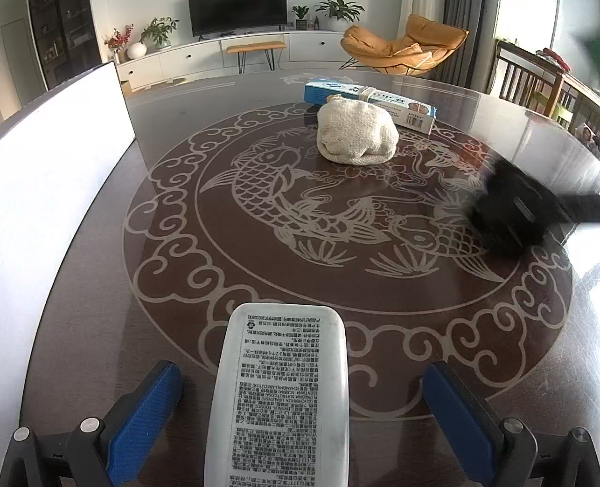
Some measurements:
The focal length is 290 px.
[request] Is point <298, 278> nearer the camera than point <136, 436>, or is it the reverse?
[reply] It looks like point <136, 436> is nearer.
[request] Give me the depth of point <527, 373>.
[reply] Depth: 0.101 m.
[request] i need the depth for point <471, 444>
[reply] Close to 0.058 m.
